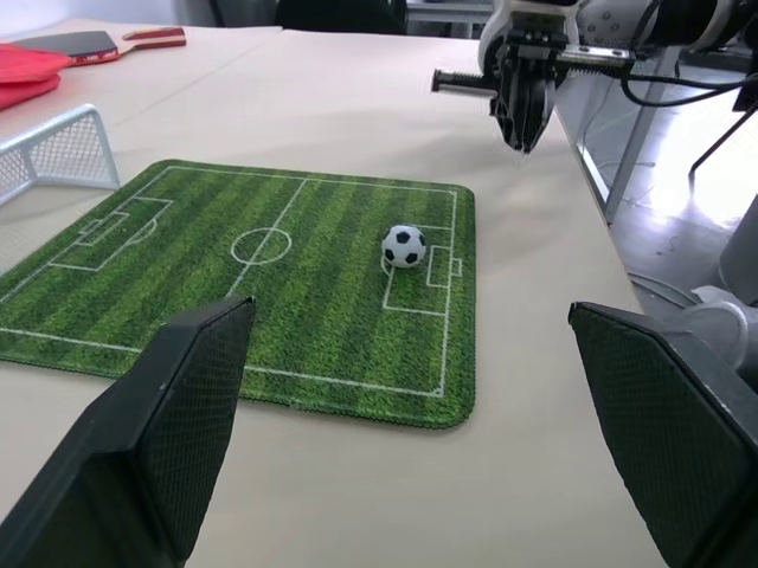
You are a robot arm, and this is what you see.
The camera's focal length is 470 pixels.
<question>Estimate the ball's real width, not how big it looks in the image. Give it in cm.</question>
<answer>2.2cm</answer>
